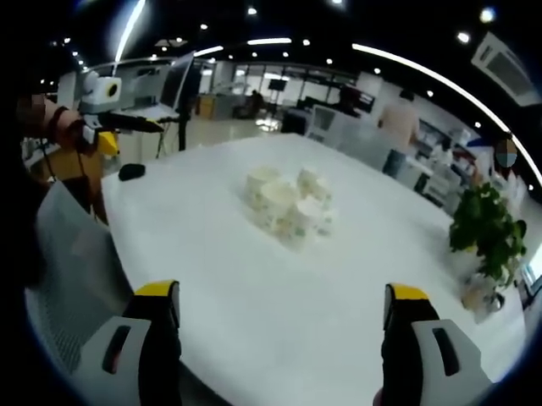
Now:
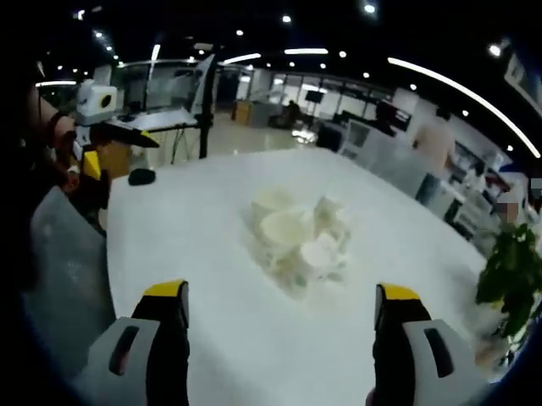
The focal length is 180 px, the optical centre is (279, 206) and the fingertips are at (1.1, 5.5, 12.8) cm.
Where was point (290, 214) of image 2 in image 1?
[280, 183]
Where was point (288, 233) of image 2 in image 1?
[283, 196]
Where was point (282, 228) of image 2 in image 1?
[278, 193]
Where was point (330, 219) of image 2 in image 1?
[311, 186]
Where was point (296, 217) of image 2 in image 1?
[286, 185]
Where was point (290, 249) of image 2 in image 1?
[288, 209]
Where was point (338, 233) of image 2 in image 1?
[320, 196]
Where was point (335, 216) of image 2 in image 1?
[316, 183]
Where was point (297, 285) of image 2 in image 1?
[297, 236]
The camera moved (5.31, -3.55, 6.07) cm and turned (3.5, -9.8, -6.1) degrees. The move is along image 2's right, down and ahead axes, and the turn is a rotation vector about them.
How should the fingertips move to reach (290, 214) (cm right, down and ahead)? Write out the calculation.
In image 1: (280, 183)
Lens distortion: small
Corrected for the turn = (280, 183) rotated by (-3.5, 9.8, 6.1) degrees = (313, 196)
Shift in x = 313 - 290 = 23 px
Pixels from centre = 313 - 279 = 34 px
Depth = (focal length × move right - pixels from centre × move ahead) / shift = (180 × 5.31 - 34 × 6.07) / 23 = (955.8 - 206.38) / 23 = 749.42 / 23 = 32.6 cm
Right of the camera = (x - centre x) × depth / focal length = (290 - 279) × 32.6 / 180 = 2.0 cm
Down from the camera = (y - centre y) × depth / focal length = (214 - 206) × 32.6 / 180 = 1.4 cm
From the fingertips = (right, down, depth) - fingertips = (2.0, 1.4, 32.6) - (1.1, 5.5, 12.8) = (0.9, -4.1, 19.8) cm
Would the fingertips close on that exact spot? no
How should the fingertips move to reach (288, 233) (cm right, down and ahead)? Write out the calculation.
In image 1: (283, 196)
Lens distortion: small
Corrected for the turn = (283, 196) rotated by (-3.5, 9.8, 6.1) degrees = (315, 209)
Shift in x = 315 - 288 = 27 px
Pixels from centre = 315 - 279 = 36 px
Depth = (focal length × move right - pixels from centre × move ahead) / shift = (180 × 5.31 - 36 × 6.07) / 27 = (955.8 - 218.52) / 27 = 737.28 / 27 = 27.3 cm
Right of the camera = (x - centre x) × depth / focal length = (288 - 279) × 27.3 / 180 = 1.4 cm
Down from the camera = (y - centre y) × depth / focal length = (233 - 206) × 27.3 / 180 = 4.1 cm
From the fingertips = (right, down, depth) - fingertips = (1.4, 4.1, 27.3) - (1.1, 5.5, 12.8) = (0.3, -1.4, 14.5) cm
Would the fingertips close on that exact spot? no
